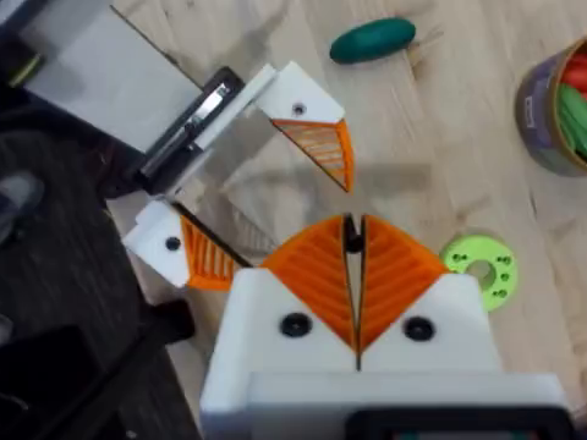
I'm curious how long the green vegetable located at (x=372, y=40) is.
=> 9.2 centimetres
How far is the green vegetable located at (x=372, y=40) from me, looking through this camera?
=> 45.0 centimetres
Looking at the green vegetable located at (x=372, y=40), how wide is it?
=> 3.4 centimetres
